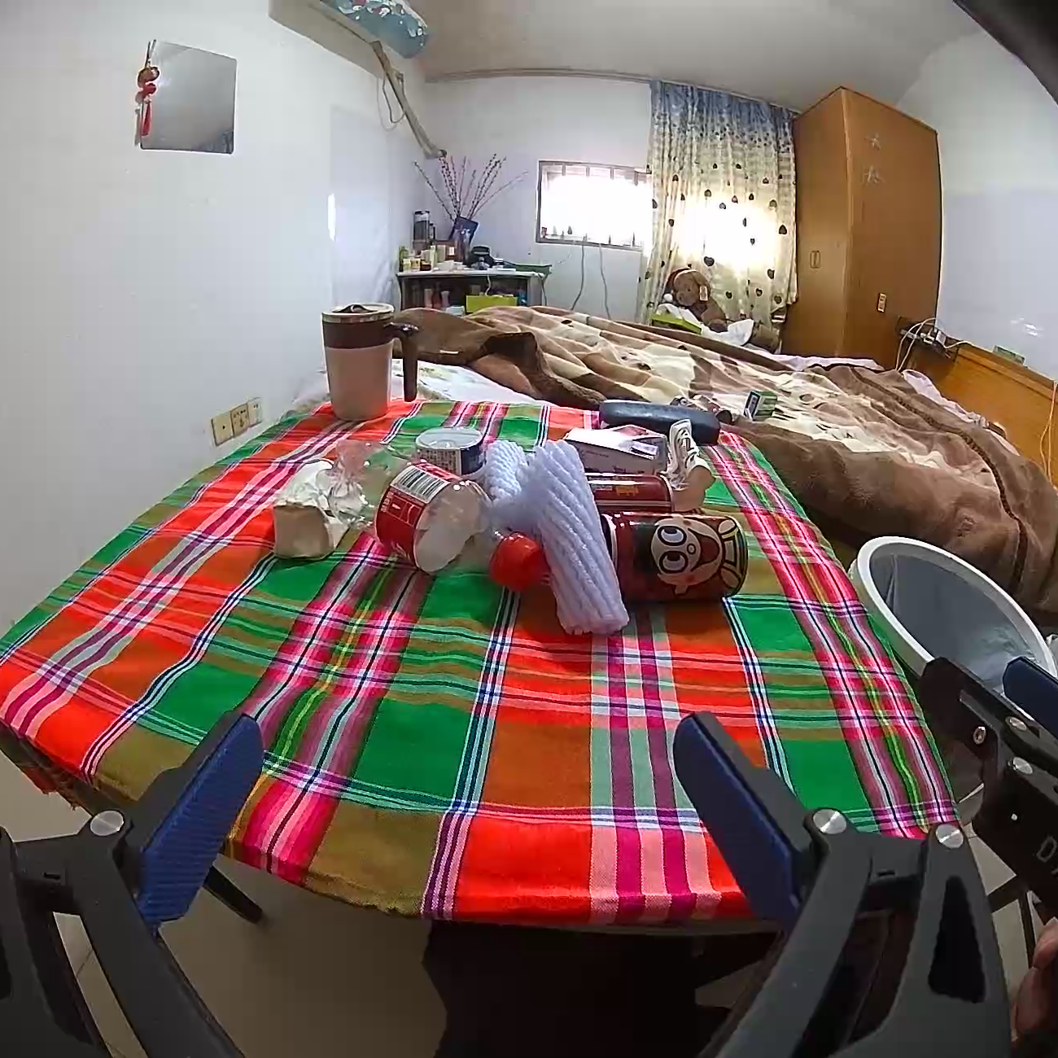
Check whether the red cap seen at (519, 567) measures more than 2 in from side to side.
no
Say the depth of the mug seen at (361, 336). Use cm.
51.2 cm
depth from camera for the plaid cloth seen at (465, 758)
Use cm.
19.3 cm
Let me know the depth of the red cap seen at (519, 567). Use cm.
26.5 cm
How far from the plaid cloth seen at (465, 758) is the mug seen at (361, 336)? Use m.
0.483 m
